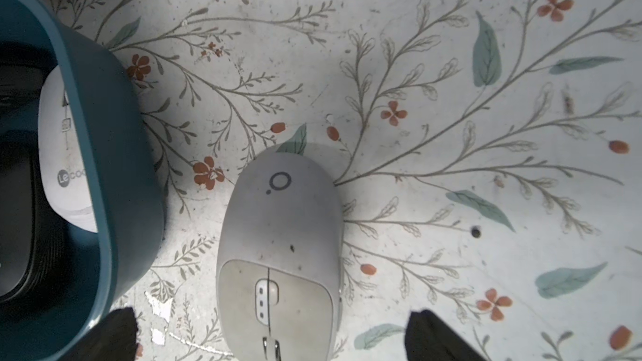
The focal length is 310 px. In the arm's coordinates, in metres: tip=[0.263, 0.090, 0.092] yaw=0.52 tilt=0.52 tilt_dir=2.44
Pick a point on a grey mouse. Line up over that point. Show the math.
Grey mouse: pixel (278, 260)
Where the gripper would land: (296, 272)
Error right in the picture ≈ -0.008 m
Error up in the picture ≈ 0.004 m
Picture right, in the arm's axes = (cos(yaw), sin(yaw)) = (cos(0.52), sin(0.52)) = (0.868, 0.497)
Picture up, in the arm's axes = (-sin(yaw), cos(yaw)) = (-0.497, 0.868)
Move = error right * picture right + error up * picture up = -0.008 * (0.868, 0.497) + 0.004 * (-0.497, 0.868) = (-0.009, -0.001) m
Goal = tip + move = (0.263, 0.090) + (-0.009, -0.001) = (0.254, 0.089) m
Length of the move = sqrt((-0.009)^2 + (-0.001)^2) = 0.009 m
Lined up to begin with (within 0.02 m)? 0.009 < 0.02, so yes
